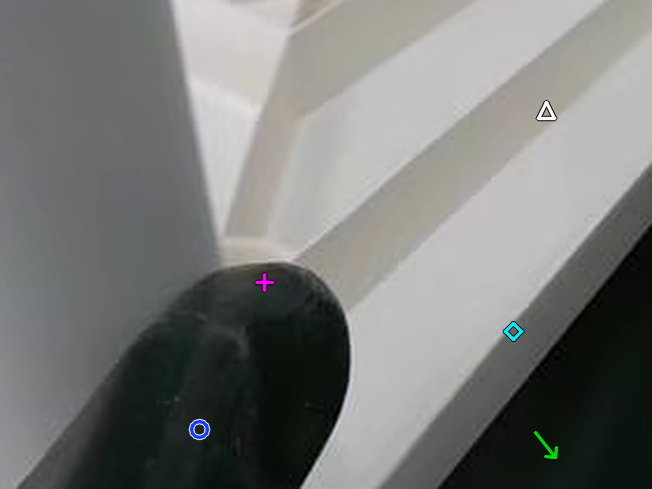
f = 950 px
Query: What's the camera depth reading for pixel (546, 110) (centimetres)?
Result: About 27.1 cm
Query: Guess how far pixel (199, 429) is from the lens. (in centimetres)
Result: About 6.7 cm
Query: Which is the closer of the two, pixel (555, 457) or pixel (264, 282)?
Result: Pixel (264, 282)
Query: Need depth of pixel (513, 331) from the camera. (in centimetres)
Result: About 21.0 cm
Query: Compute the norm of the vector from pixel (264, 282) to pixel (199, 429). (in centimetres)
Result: About 2.4 cm
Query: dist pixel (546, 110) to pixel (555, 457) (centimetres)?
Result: About 10.7 cm
